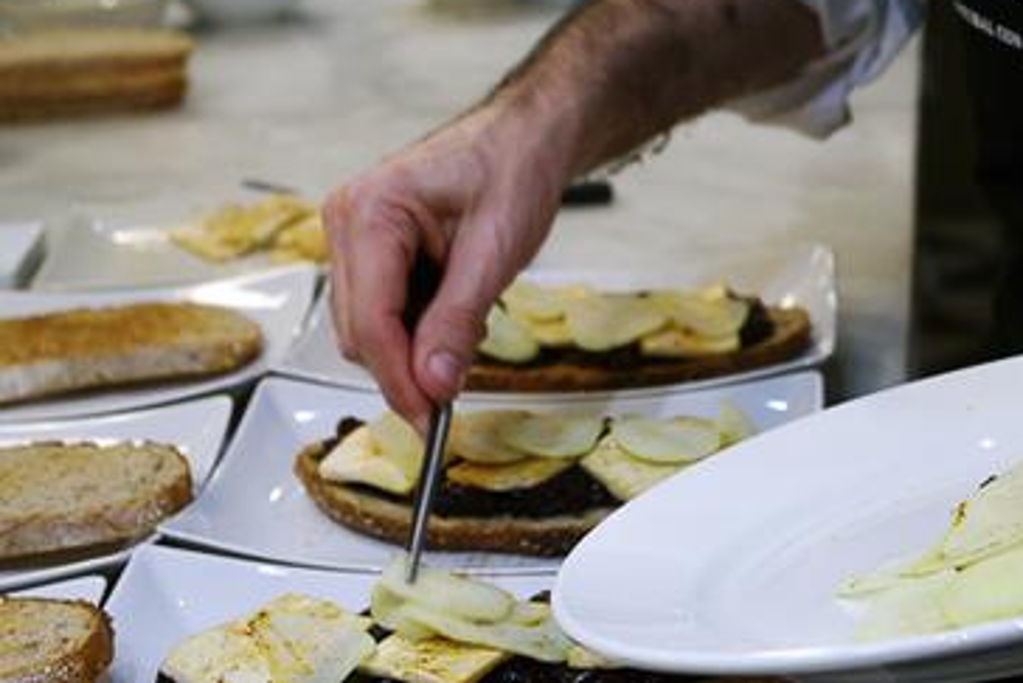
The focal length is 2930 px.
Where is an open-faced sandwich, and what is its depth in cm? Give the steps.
Location: (504, 473)
Opposite edges: (307, 490), (751, 428)
Apparent size = √((751 − 307)² + (490 − 428)²) = 448 px
Actual size ≈ 20.4 cm
Depth = focal length × actual size / apparent size = 2930 × 20.4 / 448 = 133.4 cm
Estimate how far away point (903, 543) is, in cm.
112.3
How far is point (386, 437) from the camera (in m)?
1.36
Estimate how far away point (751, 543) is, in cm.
112.2
